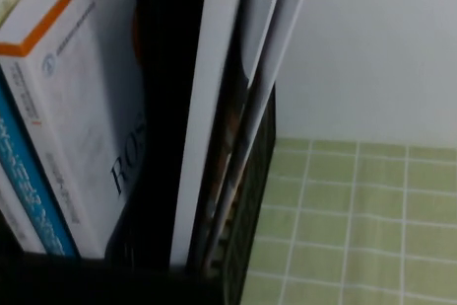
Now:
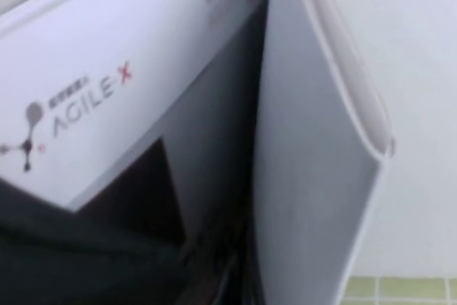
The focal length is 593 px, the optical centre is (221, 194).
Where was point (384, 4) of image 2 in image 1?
out of view
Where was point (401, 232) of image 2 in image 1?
[329, 104]
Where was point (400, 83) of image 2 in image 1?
out of view
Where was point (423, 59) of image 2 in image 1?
out of view
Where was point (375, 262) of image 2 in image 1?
[311, 126]
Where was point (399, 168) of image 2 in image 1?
[329, 53]
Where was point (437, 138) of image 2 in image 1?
[355, 33]
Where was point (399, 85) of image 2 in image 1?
out of view
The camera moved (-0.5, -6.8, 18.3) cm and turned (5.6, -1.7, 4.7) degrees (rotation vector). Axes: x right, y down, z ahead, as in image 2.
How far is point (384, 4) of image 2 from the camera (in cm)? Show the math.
Match in image 1: out of view, so can't triangulate
Depth ≈ 31.8 cm
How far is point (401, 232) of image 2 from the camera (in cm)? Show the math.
Match in image 1: (329, 104)
Lens distortion: small
Without the rotation = (329, 104) rotated by (-5.6, 1.7, -4.7) degrees = (341, 153)
Disparity in y = 153 - 232 = -79 px
Pixels from centre = 153 - 194 = -41 px
Depth = (focal length · move down - pixels from centre · move ahead) / disparity = (593 · (-6.8) - (-41) · 18.3) / (-79) = (-4032.4 - (-750.3)) / (-79) = -3282.1 / (-79) = 41.5 cm
